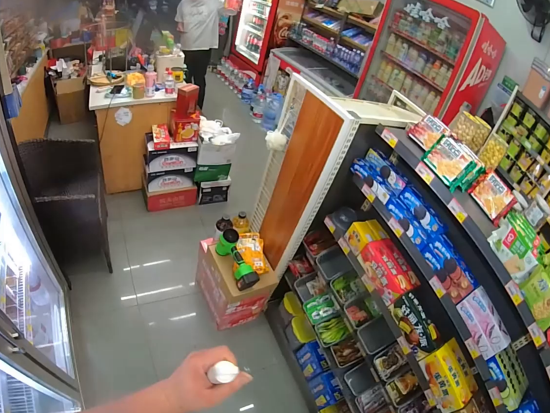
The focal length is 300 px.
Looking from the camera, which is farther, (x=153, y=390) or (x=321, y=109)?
(x=321, y=109)

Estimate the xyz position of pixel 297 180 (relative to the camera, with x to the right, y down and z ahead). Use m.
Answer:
(0.093, -0.106, 1.240)

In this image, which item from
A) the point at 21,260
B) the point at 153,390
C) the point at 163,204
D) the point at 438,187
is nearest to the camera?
the point at 153,390

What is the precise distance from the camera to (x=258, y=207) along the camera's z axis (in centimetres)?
160.5

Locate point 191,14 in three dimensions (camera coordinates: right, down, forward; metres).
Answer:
(-0.755, -1.973, 2.514)

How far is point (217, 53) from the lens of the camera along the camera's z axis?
194.26 inches

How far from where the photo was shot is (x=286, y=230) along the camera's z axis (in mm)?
1376

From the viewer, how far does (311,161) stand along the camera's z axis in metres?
1.141

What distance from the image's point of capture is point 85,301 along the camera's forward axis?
5.155 feet

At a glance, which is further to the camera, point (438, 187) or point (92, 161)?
point (92, 161)

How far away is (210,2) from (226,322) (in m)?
2.856

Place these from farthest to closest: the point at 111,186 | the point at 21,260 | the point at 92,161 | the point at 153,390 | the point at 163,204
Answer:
the point at 163,204
the point at 111,186
the point at 92,161
the point at 21,260
the point at 153,390

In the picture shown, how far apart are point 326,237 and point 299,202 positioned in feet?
0.686

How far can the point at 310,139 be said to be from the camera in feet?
3.653

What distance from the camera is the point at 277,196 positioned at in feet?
4.601

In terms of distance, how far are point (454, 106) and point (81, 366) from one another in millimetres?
3096

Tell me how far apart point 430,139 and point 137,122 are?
1.816 m

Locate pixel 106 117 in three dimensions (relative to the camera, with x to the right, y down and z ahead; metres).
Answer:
(-1.118, -0.637, 1.743)

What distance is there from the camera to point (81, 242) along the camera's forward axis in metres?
1.672

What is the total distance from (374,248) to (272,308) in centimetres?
96.4

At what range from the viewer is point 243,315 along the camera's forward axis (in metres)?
1.684

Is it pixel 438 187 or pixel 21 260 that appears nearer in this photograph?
pixel 438 187

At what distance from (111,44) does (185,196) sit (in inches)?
74.01
